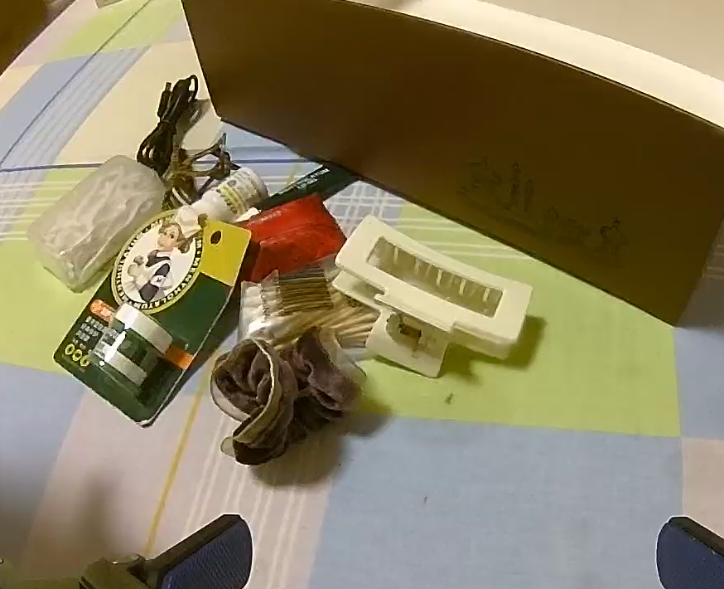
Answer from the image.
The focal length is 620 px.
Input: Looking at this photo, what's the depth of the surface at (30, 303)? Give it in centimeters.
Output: 36.2cm.
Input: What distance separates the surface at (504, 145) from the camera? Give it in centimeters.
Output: 27.1cm.
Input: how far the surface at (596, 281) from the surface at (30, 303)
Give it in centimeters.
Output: 34.0cm.
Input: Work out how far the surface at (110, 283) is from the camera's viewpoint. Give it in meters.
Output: 0.337m.
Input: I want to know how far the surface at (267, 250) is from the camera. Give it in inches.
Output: 12.2in.
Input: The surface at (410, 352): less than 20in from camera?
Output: Yes.
